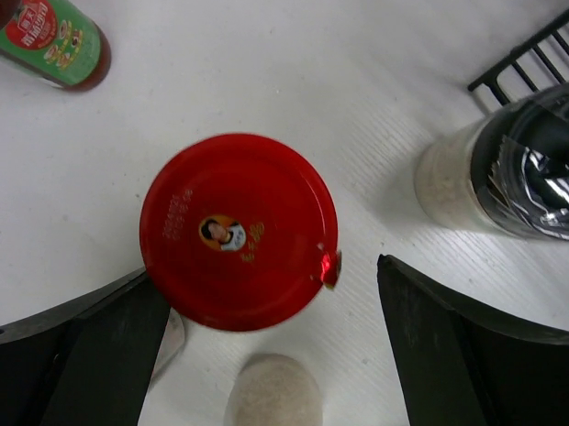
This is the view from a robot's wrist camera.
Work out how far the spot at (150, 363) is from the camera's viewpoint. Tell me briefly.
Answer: In camera coordinates, the spot at (150, 363) has a depth of 0.122 m.
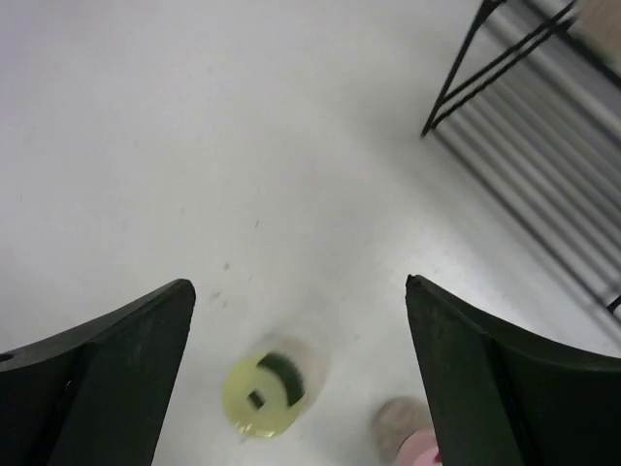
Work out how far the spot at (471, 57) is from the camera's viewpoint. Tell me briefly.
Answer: In camera coordinates, the spot at (471, 57) has a depth of 0.378 m.
